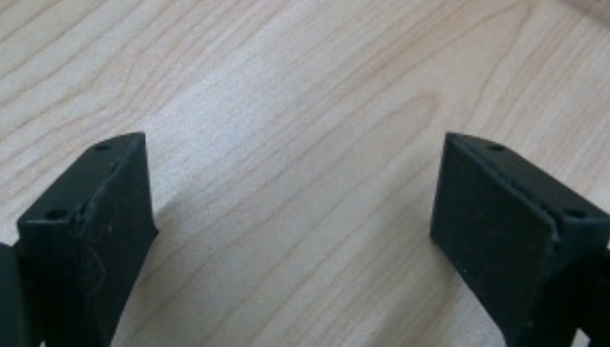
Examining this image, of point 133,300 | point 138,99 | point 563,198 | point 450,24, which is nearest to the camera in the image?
point 563,198

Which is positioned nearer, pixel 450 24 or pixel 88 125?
pixel 88 125

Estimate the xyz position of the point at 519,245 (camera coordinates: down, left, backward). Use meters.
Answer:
(0.010, -0.030, -0.067)

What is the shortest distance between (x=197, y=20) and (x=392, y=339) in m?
0.097

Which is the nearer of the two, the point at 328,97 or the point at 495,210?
the point at 495,210

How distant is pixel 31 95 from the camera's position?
114mm

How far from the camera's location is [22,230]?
0.187ft

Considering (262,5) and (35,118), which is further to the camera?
(262,5)

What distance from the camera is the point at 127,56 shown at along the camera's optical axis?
122 mm

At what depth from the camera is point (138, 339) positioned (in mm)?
91

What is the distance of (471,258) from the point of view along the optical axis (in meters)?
0.080

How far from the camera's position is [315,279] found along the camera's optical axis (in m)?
0.100

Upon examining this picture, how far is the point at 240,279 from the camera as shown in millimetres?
99

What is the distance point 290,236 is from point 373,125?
3.7cm

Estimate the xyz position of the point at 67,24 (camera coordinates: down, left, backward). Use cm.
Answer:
(-4.2, 6.7, -12.6)

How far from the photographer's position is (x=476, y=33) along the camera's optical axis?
13.6 centimetres

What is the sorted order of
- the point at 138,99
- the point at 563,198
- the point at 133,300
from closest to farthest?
the point at 563,198 → the point at 133,300 → the point at 138,99

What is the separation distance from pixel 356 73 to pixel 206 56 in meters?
0.041

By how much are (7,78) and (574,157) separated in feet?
0.479

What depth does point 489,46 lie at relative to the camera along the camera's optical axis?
135 mm

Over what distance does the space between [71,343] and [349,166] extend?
72mm

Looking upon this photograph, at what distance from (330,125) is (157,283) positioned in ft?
0.185

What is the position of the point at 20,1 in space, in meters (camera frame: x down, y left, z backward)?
(-0.050, 0.082, -0.128)
